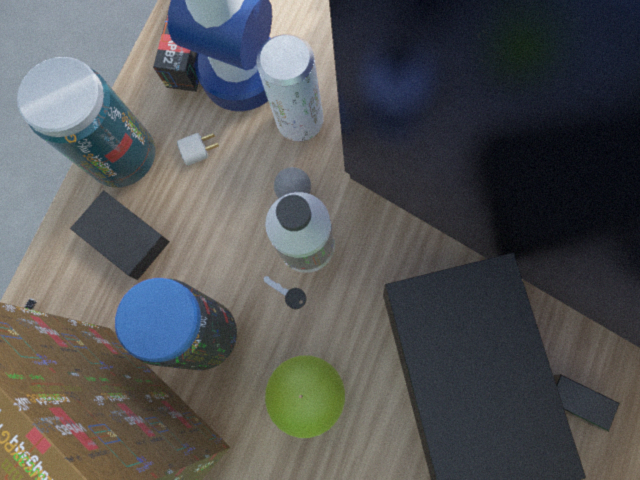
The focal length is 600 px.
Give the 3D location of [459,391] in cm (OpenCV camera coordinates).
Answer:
(12.3, 13.4, 52.6)

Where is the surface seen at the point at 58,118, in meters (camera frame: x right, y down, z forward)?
(-0.228, -0.106, 0.532)

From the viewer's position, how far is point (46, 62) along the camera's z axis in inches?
21.50

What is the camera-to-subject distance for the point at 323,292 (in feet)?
2.059

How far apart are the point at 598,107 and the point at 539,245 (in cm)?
22.5

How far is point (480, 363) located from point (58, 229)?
18.34 inches

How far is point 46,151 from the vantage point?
54.10 inches

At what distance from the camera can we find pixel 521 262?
0.571 m

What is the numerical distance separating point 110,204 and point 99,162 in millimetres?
57

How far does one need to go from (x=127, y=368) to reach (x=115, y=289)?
118 mm

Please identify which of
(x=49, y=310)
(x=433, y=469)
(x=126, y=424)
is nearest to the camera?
(x=126, y=424)

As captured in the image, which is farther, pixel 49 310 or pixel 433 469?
pixel 49 310

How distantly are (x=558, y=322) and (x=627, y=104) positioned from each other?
0.364 metres

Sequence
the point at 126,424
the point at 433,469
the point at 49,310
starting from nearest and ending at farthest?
the point at 126,424 < the point at 433,469 < the point at 49,310

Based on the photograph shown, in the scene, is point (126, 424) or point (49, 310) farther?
point (49, 310)

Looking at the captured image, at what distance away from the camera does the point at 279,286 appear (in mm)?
629

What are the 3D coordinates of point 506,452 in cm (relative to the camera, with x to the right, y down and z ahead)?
(16.1, 18.3, 51.1)

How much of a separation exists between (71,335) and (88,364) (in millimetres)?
44

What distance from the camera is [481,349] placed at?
533 mm

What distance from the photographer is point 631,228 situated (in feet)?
1.273

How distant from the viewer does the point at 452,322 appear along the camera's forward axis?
540 mm

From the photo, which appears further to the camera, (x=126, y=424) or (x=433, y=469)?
(x=433, y=469)

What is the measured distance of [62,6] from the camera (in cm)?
146.4
